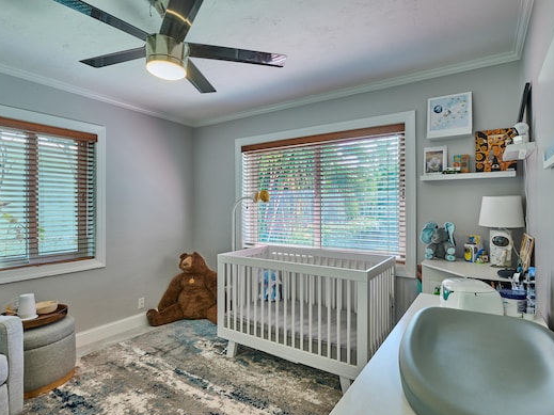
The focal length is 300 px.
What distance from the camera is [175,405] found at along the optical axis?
73.9 inches

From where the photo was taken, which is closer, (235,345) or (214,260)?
(235,345)

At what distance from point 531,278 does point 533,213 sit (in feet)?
1.59

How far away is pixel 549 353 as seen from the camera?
2.38 ft

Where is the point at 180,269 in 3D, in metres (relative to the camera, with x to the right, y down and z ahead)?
(-1.09, 0.71, 3.47)

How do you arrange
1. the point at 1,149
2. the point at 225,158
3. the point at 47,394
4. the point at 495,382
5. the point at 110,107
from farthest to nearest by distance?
the point at 225,158 → the point at 110,107 → the point at 1,149 → the point at 47,394 → the point at 495,382

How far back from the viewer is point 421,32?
1.87m

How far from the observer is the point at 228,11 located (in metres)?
1.70

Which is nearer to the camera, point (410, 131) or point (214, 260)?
point (410, 131)

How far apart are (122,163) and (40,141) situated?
683 millimetres

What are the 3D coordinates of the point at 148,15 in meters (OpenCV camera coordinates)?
(-0.72, -1.09, 1.75)

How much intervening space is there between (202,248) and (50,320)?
185 centimetres

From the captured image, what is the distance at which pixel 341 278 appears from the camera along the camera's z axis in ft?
6.39

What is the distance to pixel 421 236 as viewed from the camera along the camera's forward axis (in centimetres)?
234

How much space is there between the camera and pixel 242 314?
240 cm

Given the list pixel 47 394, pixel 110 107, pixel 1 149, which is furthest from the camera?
pixel 110 107

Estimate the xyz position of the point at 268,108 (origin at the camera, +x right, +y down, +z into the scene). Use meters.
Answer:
(-0.09, -1.07, 3.29)

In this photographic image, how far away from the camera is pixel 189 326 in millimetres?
3144

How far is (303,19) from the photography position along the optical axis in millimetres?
1764

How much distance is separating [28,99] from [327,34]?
246cm

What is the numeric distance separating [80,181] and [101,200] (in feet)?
0.79

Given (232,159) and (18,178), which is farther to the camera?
(232,159)

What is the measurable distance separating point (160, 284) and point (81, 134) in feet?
5.74
